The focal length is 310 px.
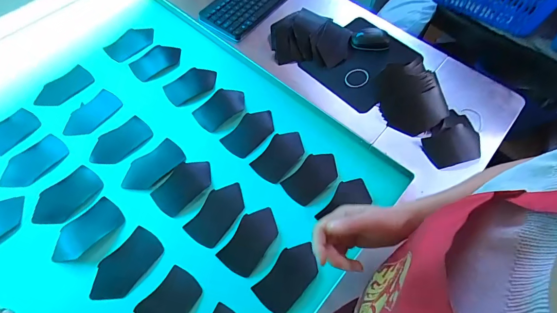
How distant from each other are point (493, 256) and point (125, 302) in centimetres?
55.1

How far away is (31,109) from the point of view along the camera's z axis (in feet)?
2.350

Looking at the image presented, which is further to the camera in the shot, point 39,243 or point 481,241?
point 39,243

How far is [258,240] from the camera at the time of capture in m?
0.577

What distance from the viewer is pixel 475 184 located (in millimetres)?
423

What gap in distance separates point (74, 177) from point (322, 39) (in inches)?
24.74

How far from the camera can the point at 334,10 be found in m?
1.027

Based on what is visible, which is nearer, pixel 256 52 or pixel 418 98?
pixel 418 98

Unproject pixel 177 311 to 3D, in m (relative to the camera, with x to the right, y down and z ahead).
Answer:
(-0.169, 0.260, 0.527)

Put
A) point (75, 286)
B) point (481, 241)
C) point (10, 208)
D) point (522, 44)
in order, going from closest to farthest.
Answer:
point (481, 241), point (75, 286), point (10, 208), point (522, 44)

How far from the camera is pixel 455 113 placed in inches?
28.07

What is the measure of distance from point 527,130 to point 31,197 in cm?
149.9

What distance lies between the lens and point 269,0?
85.1 cm

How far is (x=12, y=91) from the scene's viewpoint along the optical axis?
0.732 meters

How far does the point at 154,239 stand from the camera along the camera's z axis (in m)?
0.578

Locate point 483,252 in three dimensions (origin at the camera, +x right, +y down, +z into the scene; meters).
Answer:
(0.149, 0.070, 0.228)

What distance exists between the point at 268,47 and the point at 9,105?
61.2 centimetres

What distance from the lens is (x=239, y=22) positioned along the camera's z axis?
79.0 cm

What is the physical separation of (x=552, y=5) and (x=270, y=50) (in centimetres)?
89.5

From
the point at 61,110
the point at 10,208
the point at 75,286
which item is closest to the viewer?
the point at 75,286

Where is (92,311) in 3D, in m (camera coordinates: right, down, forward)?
(-0.315, 0.261, 0.530)

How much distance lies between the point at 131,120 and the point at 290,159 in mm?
364
